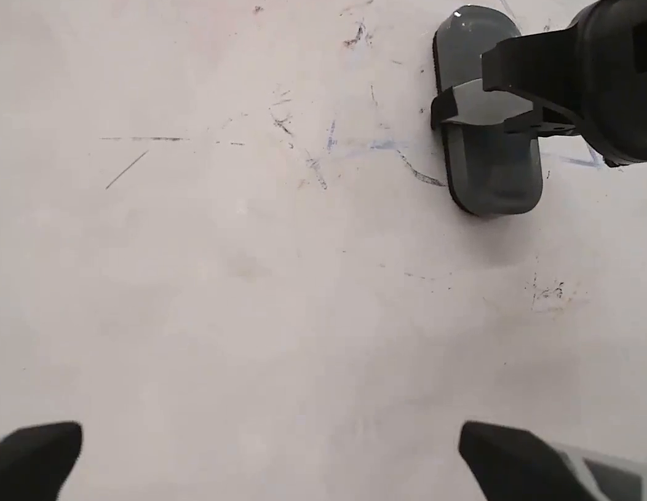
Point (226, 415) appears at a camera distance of 11 inches.
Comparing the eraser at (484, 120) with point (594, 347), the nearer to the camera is the eraser at (484, 120).
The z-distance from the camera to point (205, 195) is 11 inches.
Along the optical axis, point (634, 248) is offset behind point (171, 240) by 6 inches.
